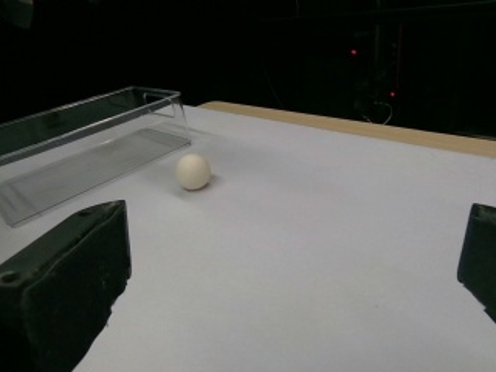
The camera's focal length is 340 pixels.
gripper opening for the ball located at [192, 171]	4 centimetres
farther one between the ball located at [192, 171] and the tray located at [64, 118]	the tray
